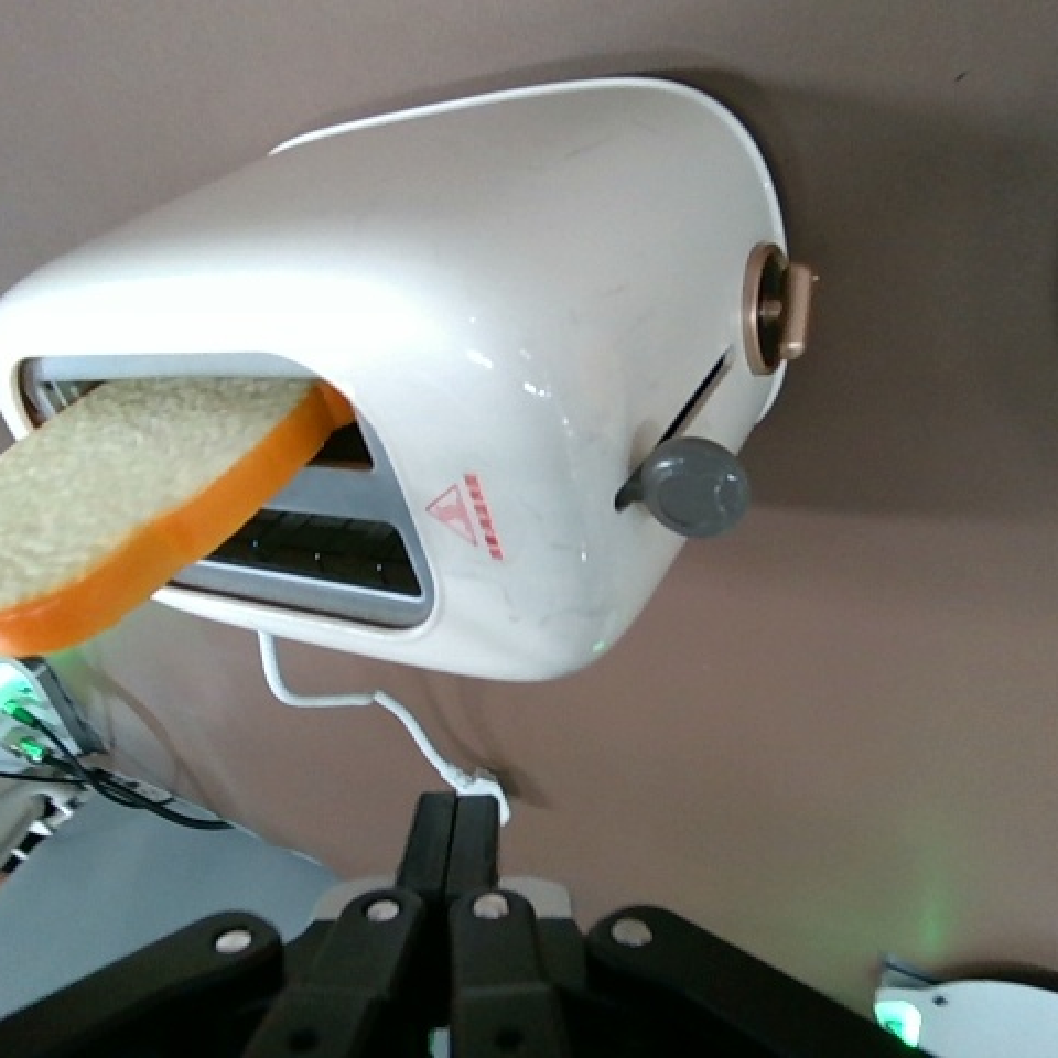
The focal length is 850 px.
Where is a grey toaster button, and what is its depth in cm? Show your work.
Location: (691, 483)
Opposite edges: (643, 464), (746, 510)
Span in pixels = √((746 - 643)² + (510 - 464)²) = 113 px
Real span ≈ 2.4 cm
Depth = focal length × real span / span in pixels = 850 × 2.4 / 113 = 18.1 cm
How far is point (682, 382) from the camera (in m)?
0.212
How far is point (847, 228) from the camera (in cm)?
27.4
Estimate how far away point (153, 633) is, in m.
0.741
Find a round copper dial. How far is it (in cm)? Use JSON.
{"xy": [776, 307], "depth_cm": 25.7}
